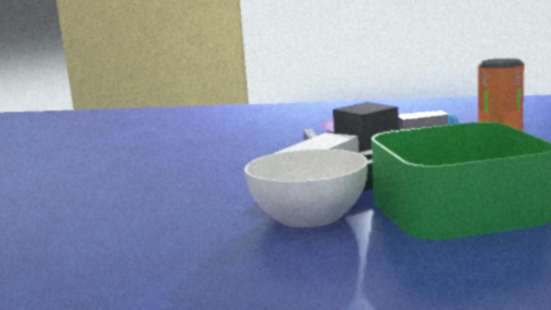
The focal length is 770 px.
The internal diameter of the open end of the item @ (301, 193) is 5.0 inches.
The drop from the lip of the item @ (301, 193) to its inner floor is 2.1 inches.
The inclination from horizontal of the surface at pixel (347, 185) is 82 deg.
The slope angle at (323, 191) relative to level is 82 deg.
